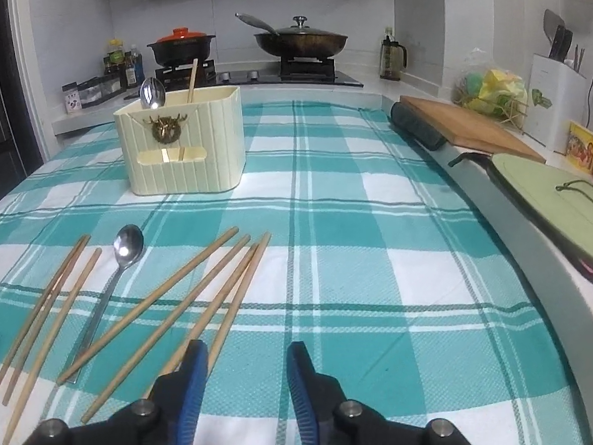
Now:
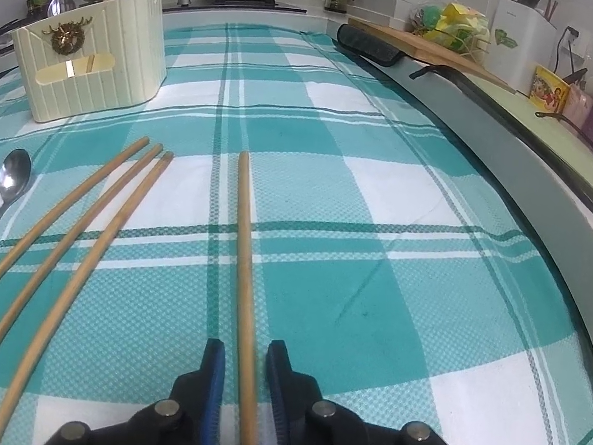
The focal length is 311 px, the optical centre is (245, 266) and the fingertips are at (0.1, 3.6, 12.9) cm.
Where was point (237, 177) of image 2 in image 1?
[306, 267]
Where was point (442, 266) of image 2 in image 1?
[450, 337]
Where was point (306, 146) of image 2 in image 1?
[359, 240]
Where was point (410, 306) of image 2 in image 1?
[420, 365]
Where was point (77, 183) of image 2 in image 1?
[185, 261]
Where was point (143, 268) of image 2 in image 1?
[240, 331]
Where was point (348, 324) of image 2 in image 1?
[373, 376]
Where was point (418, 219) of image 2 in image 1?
[438, 300]
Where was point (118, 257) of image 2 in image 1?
[221, 322]
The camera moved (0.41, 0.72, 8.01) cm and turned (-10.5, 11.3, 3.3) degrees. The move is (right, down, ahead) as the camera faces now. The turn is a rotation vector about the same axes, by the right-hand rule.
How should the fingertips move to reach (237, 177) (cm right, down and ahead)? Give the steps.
Same point in image 1: (306, 267)
Lens distortion: too large to triangulate
Depth by eye ≈ 20.4 cm
Right of the camera ≈ -0.6 cm
Down from the camera ≈ -6.0 cm
From the fingertips = (right, down, depth) - fingertips = (-0.6, -6.0, 20.4) - (0.1, 3.6, 12.9) = (-0.7, -9.6, 7.5) cm
Between the fingers? no
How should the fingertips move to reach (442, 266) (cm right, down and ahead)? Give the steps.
Same point in image 1: (450, 337)
Lens distortion: too large to triangulate
Depth by eye ≈ 15.9 cm
Right of the camera ≈ 11.8 cm
Down from the camera ≈ 0.0 cm
From the fingertips = (right, down, depth) - fingertips = (11.8, 0.0, 15.9) - (0.1, 3.6, 12.9) = (11.7, -3.6, 3.0) cm
Between the fingers? no
